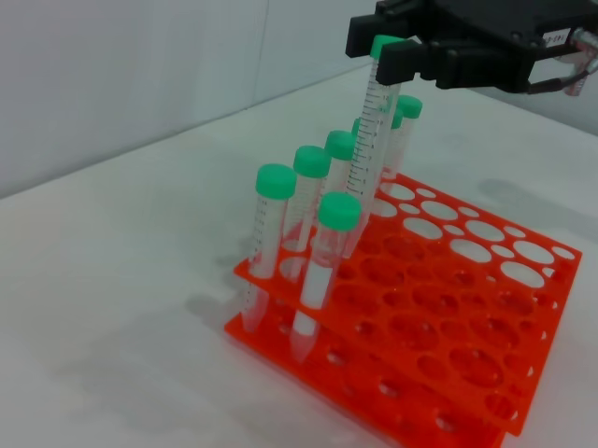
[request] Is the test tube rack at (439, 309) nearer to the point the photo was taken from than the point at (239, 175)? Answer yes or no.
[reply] Yes
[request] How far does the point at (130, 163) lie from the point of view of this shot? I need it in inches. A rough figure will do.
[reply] 19
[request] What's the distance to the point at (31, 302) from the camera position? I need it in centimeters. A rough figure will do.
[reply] 32
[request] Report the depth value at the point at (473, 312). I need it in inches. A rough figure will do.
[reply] 13
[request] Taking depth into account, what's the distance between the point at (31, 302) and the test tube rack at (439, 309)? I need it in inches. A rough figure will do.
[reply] 9
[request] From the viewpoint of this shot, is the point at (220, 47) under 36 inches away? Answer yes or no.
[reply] Yes
